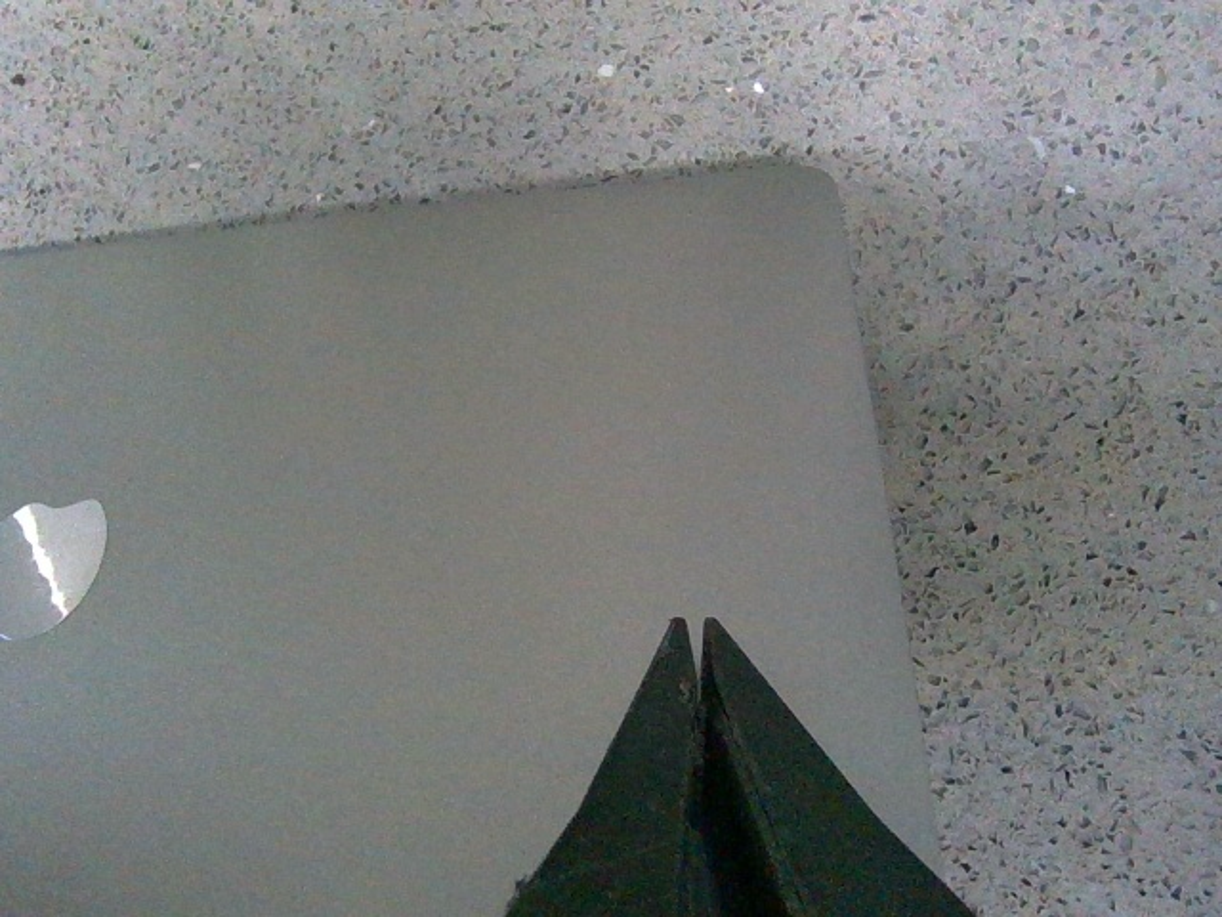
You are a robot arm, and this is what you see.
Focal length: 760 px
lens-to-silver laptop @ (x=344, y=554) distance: 0.187m
